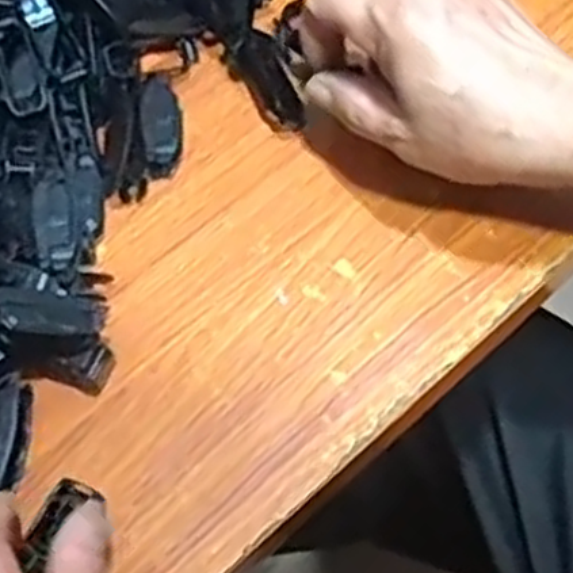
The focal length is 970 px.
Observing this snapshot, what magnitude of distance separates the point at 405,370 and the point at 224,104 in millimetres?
159

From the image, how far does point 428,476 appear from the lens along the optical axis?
0.610 metres

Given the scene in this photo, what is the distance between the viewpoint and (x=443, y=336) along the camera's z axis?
1.329 feet

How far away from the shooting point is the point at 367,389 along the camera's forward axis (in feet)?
1.306

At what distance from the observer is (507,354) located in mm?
563

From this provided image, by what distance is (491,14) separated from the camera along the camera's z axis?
14.44 inches

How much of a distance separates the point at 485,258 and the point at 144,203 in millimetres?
155

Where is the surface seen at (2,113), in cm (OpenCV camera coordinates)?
(-12.4, -7.6, 43.0)

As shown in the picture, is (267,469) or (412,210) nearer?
(267,469)

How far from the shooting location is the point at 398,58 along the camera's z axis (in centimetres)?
36.5

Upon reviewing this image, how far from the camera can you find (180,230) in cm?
43.8

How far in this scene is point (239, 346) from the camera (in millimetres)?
411

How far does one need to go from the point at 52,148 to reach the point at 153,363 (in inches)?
4.26

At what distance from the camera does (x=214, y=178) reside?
1.476 feet

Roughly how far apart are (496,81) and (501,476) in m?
0.251

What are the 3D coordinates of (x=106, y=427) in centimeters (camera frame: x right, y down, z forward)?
(-7.3, 5.7, 40.3)

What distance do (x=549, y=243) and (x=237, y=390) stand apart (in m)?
0.148

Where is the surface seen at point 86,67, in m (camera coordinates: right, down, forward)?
(-0.089, -0.098, 0.437)

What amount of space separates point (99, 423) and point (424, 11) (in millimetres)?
209
